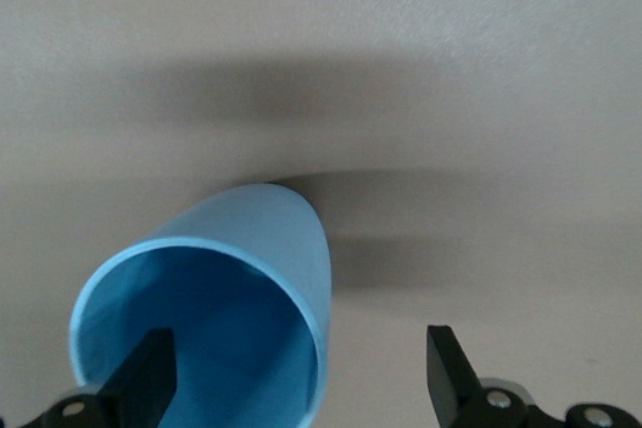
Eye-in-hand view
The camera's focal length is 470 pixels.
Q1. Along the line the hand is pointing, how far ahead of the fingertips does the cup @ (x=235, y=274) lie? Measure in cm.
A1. The fingertips would come level with the cup @ (x=235, y=274) after a forward move of 7.4 centimetres.

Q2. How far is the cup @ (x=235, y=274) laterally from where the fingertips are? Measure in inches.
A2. The lateral shift required before the jaws line up with the cup @ (x=235, y=274) is 1.5 inches to the left.

